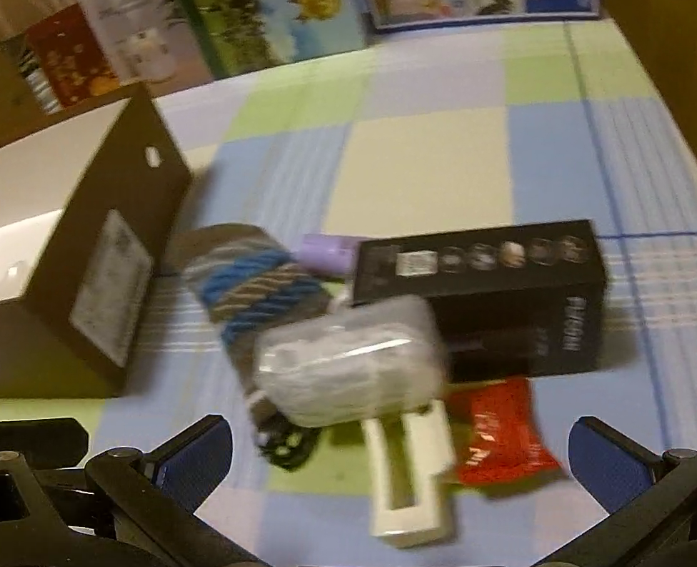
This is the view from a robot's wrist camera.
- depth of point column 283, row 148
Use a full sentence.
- Seen from the camera, point column 283, row 148 lies at a depth of 50.6 centimeters.
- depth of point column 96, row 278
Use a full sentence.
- Seen from the camera, point column 96, row 278 lies at a depth of 35.0 centimeters.
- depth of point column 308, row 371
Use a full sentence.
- Seen from the camera, point column 308, row 371 lies at a depth of 25.0 centimeters.
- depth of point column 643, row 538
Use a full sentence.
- Seen from the camera, point column 643, row 538 lies at a depth of 5.9 centimeters.
